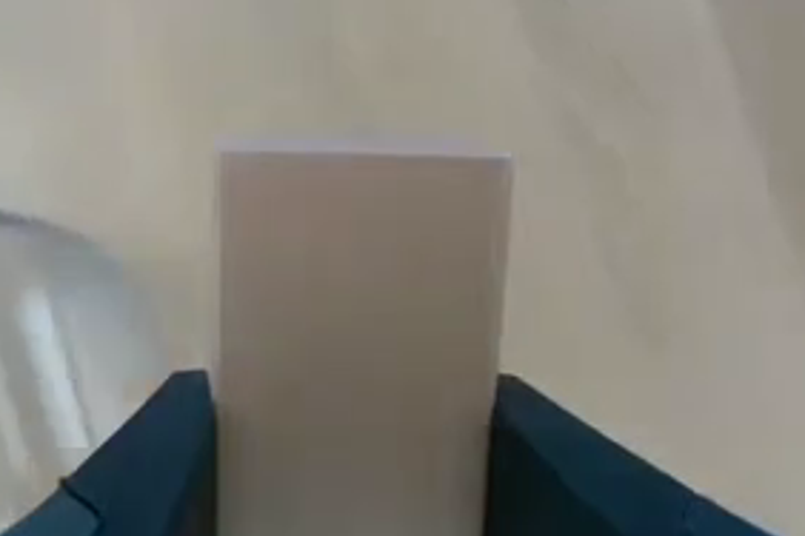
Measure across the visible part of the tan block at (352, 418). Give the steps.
Real size ≈ 2.7 cm
Edges: (222, 415), (487, 423)
Size in pixels = √((487 − 222)² + (423 − 415)²) = 265 px
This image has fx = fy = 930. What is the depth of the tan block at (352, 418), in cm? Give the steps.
Distance from the camera = focal length × real size ÷ size in pixels = 930 × 2.7 ÷ 265 = 9.5 cm
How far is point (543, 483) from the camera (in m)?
0.080
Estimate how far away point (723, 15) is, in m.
0.260
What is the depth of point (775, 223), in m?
0.256
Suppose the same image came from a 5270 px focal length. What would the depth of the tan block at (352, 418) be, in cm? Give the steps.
Distance from the camera = focal length × real size ÷ size in pixels = 5270 × 2.7 ÷ 265 = 53.7 cm
